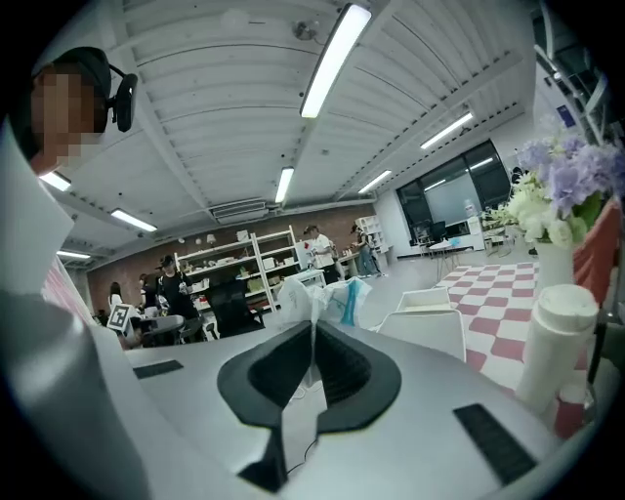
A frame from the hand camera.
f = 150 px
extra camera distance pixel column 382, row 228 compared to pixel column 413, row 267: 1.83 metres
pixel column 282, row 176 camera distance: 2.40 metres
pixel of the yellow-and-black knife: no yellow-and-black knife visible
the box seen at column 430, row 326 depth value: 0.29 metres
